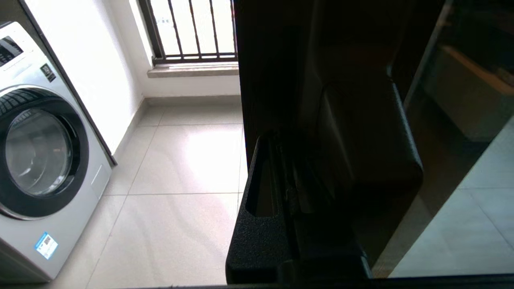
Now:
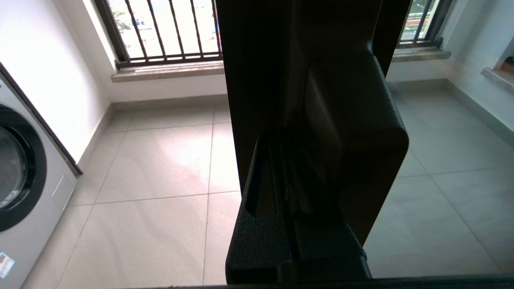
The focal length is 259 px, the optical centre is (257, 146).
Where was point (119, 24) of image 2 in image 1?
[158, 20]
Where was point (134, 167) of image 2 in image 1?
[166, 161]
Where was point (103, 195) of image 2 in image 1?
[136, 187]
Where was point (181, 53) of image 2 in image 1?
[216, 52]
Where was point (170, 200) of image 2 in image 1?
[200, 196]
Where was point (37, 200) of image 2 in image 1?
[80, 187]
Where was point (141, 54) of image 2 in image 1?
[177, 52]
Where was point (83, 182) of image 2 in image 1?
[117, 173]
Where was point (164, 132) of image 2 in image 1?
[195, 129]
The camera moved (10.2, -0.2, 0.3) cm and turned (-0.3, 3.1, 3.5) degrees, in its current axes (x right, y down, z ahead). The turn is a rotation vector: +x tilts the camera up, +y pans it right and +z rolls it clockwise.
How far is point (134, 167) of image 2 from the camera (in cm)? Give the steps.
Match in image 1: (166, 161)
Lens distortion: small
Corrected for the turn = (166, 161) rotated by (0.3, -3.1, -3.5) degrees = (151, 166)
Shift in x = 151 − 134 = 17 px
Pixels from centre = 151 − 257 = -106 px
Depth = (focal length × move right − pixels from centre × move ahead) / shift = (259 × 10.2 − (-106) × 0.3) / 17 = (2641.8 − (-31.8)) / 17 = 2673.6 / 17 = 157.3 cm
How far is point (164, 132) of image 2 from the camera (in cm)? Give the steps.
Match in image 1: (195, 129)
Lens distortion: small
Corrected for the turn = (195, 129) rotated by (0.3, -3.1, -3.5) degrees = (179, 132)
Shift in x = 179 − 164 = 15 px
Pixels from centre = 179 − 257 = -78 px
Depth = (focal length × move right − pixels from centre × move ahead) / shift = (259 × 10.2 − (-78) × 0.3) / 15 = (2641.8 − (-23.4)) / 15 = 2665.2 / 15 = 177.7 cm
